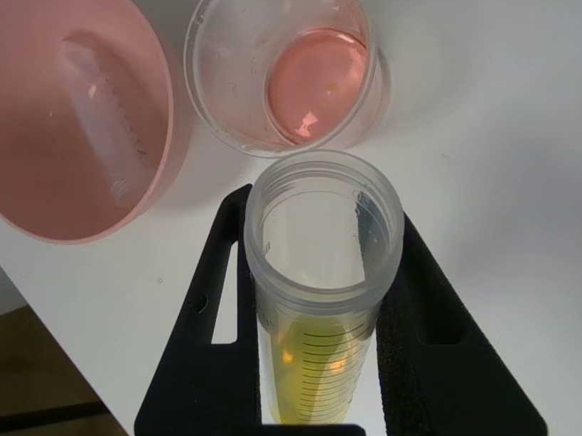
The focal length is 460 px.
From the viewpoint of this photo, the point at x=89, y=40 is 28.8 cm away.
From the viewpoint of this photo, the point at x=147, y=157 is 30.5 cm away.
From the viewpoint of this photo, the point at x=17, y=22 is 26.3 cm away.
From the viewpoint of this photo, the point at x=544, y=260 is 26.6 cm away.
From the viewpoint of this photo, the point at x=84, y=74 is 29.6 cm away.
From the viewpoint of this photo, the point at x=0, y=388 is 144.6 cm away.
